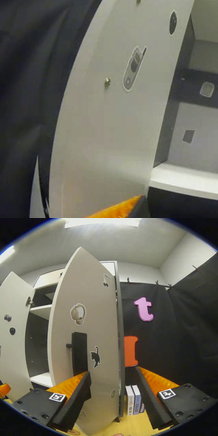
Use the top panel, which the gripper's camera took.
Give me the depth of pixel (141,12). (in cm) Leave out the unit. 20.0
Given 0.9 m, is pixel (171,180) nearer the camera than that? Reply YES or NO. YES
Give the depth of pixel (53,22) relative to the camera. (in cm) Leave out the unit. 91.6
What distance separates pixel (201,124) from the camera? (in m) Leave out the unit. 0.578
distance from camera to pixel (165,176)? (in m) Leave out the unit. 0.423
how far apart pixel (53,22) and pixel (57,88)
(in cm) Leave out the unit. 33.3
